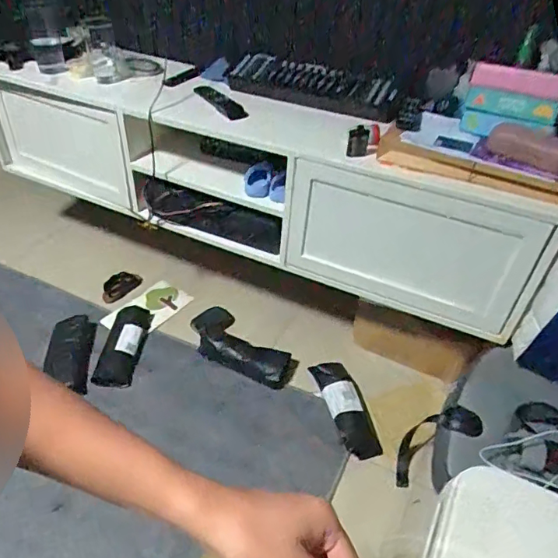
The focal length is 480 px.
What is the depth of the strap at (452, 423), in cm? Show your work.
Edge pixels: (395, 481), (481, 420)
Real size ≈ 25.4 cm
Apparent size = √((481 - 395)² + (481 - 420)²) = 105 px
Distance = focal length × real size / apparent size = 480 × 25.4 / 105 = 116.1 cm
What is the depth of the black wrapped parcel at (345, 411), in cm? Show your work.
Edge pixels: (324, 362), (371, 458)
Real size ≈ 29.2 cm
Apparent size = √((371 - 324)² + (458 - 362)²) = 107 px
Distance = focal length × real size / apparent size = 480 × 29.2 / 107 = 131.0 cm
